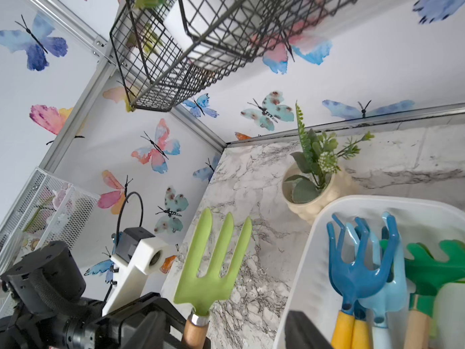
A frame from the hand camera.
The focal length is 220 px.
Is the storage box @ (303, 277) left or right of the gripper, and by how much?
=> Probably 11.2 centimeters right.
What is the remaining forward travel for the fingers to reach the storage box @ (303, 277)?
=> About 16.5 centimeters, forward only.
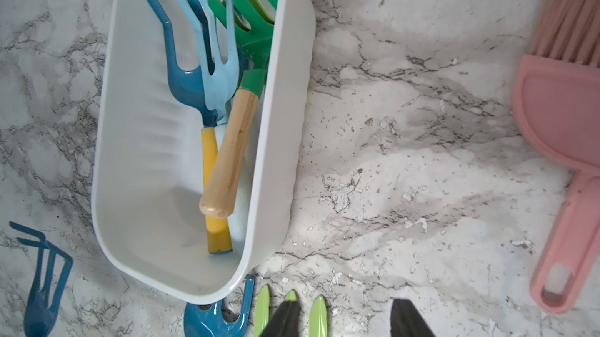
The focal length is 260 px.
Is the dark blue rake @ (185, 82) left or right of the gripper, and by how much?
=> Probably 13.2 centimeters left.
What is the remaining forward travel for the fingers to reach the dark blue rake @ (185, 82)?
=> About 16.5 centimeters, forward only.
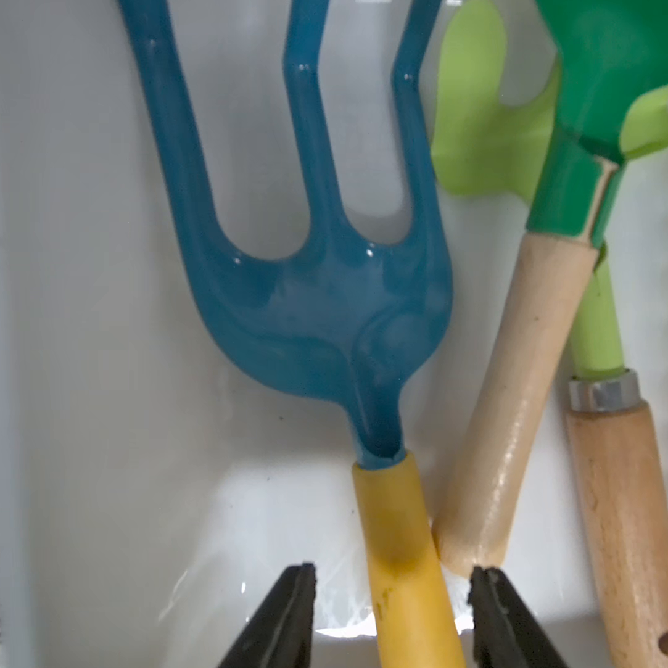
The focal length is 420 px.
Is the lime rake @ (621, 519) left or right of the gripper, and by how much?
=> Probably 6.4 centimeters right.
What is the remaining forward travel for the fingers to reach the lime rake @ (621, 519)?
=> About 2.1 centimeters, forward only.
